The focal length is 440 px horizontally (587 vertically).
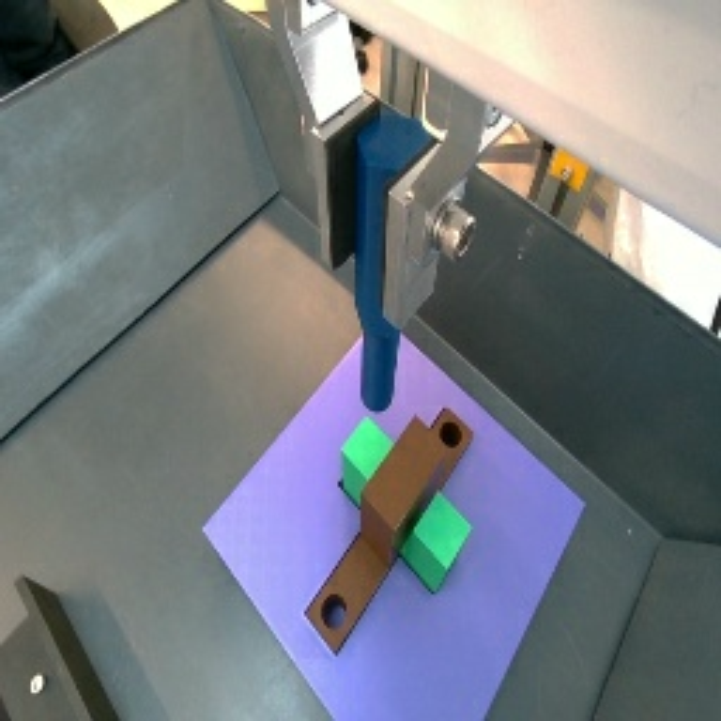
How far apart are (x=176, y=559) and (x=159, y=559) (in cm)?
1.6

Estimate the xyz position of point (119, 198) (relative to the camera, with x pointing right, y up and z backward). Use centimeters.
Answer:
(-26.9, 14.0, -50.5)

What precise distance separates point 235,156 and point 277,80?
0.10 m

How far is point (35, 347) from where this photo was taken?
1.524 ft

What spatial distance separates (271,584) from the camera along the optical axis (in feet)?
1.13

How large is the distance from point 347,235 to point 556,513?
1.007ft

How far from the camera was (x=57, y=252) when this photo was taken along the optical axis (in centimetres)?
47.4

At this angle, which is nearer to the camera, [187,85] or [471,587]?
[471,587]

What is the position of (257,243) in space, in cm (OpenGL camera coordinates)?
(-12.3, 11.4, -57.1)

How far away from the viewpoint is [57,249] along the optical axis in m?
0.47

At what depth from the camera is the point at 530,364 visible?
1.451ft

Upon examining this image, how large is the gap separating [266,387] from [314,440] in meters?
0.11

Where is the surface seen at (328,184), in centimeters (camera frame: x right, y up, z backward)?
(-0.7, 3.9, -13.0)

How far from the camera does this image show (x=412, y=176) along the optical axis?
119 millimetres

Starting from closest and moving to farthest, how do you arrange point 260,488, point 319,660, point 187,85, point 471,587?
point 319,660 < point 471,587 < point 260,488 < point 187,85

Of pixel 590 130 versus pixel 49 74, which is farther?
pixel 49 74

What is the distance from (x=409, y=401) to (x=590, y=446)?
18.5 centimetres

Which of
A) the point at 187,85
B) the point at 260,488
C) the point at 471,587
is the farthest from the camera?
the point at 187,85

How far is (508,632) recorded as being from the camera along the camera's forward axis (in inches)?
12.96

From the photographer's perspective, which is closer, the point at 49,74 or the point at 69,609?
the point at 69,609

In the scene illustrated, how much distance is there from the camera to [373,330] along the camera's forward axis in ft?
0.54

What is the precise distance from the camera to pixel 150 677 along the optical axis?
1.196 ft

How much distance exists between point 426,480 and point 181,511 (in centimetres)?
25.4
